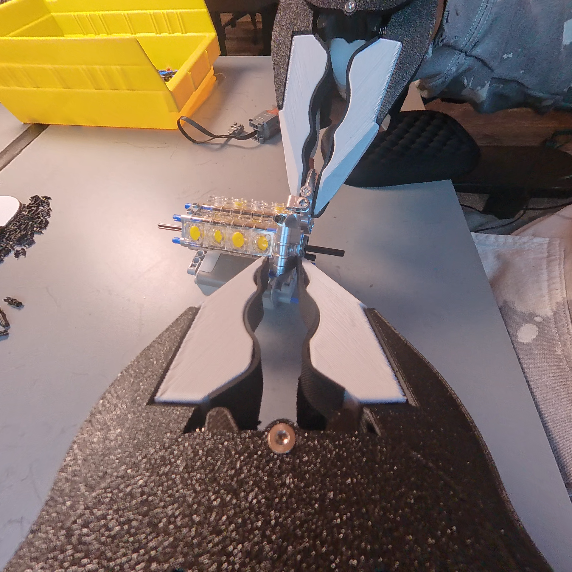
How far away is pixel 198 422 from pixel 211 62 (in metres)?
0.527

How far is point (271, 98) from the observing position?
0.397 meters

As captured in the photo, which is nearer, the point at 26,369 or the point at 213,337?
the point at 213,337

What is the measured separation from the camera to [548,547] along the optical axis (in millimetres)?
131

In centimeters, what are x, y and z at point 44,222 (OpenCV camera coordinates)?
(-26.9, -7.0, 26.7)

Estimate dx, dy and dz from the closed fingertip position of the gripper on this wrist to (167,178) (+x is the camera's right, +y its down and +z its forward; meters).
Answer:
(-0.150, -0.122, 0.151)

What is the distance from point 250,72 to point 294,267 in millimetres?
497

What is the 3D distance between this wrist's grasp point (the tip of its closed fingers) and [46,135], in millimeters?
470

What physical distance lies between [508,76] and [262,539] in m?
0.366

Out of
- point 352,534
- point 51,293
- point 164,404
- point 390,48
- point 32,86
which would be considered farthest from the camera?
point 32,86

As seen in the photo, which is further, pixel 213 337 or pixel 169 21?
pixel 169 21

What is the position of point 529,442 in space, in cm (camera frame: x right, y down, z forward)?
(15.7, 10.1, 15.4)

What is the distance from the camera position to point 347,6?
134mm

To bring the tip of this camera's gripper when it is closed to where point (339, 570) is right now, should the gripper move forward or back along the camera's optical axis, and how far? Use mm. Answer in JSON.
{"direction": "back", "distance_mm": 116}

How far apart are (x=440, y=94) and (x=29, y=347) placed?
17.89 inches

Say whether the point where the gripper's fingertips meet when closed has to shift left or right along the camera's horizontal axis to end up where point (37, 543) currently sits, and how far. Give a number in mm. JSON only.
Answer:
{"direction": "left", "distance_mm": 43}

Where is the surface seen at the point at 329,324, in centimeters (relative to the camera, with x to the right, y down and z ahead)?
(1.6, 1.4, 8.8)

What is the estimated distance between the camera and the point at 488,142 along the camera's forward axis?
4.600ft

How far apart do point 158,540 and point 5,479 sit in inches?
8.44

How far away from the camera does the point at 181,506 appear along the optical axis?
0.043 metres

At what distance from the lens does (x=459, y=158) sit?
275 mm

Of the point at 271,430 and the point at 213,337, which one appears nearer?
the point at 271,430

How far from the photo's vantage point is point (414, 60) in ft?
0.438

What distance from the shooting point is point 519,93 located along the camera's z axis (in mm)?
240

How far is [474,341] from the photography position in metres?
0.188

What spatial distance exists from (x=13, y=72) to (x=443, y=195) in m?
0.561

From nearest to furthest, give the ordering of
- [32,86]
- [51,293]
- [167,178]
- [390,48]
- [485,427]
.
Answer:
1. [390,48]
2. [485,427]
3. [51,293]
4. [167,178]
5. [32,86]
